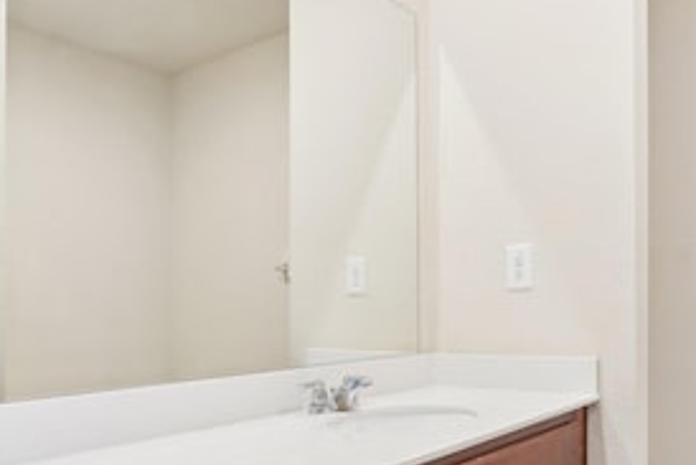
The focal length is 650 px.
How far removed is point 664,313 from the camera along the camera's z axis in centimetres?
222

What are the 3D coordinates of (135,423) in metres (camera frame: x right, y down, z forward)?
(-0.38, 0.35, 1.21)

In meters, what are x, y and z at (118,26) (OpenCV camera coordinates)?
(-0.42, -0.38, 1.34)

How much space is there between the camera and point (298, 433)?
4.10 feet

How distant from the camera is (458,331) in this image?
1.86m

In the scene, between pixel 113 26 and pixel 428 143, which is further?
pixel 428 143

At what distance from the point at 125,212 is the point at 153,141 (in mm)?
154

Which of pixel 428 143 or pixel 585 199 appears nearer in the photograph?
pixel 585 199

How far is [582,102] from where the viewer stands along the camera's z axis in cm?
166

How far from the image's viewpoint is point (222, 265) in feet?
4.75

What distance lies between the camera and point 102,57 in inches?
51.7

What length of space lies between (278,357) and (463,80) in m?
0.97

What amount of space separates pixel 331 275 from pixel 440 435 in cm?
65

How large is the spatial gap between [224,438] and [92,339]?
29cm

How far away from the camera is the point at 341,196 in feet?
5.86

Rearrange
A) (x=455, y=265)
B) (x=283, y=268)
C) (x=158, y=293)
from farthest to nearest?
(x=455, y=265)
(x=283, y=268)
(x=158, y=293)

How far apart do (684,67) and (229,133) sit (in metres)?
1.68

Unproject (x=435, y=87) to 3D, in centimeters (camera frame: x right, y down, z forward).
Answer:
(28, -42, 199)

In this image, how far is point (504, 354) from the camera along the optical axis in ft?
5.70

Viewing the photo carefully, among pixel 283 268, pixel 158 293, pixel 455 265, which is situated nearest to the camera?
pixel 158 293

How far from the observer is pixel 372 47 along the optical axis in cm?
188

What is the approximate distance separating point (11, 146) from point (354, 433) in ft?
2.54

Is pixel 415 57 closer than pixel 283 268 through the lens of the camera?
No
